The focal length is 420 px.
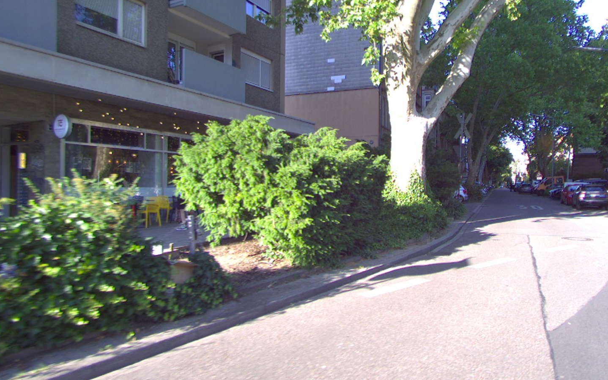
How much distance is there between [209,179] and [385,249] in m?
3.98

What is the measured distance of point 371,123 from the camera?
103 ft

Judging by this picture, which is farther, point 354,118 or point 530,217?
point 354,118

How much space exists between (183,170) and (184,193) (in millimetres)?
457

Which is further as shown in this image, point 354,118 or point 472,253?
point 354,118

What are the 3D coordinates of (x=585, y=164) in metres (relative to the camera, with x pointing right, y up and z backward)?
(50.93, 4.51, -74.32)

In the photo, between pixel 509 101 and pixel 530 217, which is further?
pixel 509 101

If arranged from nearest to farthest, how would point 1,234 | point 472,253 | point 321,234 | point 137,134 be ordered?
point 1,234 < point 321,234 < point 472,253 < point 137,134

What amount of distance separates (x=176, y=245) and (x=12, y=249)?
5195 mm

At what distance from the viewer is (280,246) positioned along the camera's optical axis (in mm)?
6522

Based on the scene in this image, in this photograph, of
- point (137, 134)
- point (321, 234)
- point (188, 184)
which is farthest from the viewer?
point (137, 134)

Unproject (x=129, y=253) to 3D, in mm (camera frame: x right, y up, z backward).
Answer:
(-3134, -1108, -7672)

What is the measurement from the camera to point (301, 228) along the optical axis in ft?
20.3

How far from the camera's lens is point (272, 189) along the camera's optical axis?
6.18 m

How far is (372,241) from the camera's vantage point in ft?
27.8

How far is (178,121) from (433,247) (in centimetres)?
934

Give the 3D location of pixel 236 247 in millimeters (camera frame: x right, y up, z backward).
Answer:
(-1305, -1091, -8254)

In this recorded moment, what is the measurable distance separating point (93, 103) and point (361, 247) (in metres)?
8.58

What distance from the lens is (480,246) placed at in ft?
32.3

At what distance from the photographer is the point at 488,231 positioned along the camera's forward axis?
12599 mm

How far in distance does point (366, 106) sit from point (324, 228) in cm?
2626

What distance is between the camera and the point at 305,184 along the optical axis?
6466 mm

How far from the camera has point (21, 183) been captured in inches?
474
